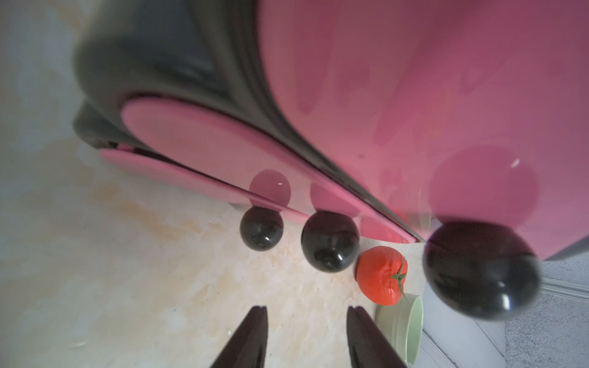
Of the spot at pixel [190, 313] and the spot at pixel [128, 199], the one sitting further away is the spot at pixel [190, 313].
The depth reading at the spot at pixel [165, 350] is 135 millimeters.
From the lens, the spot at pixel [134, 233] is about 121 millimeters away.
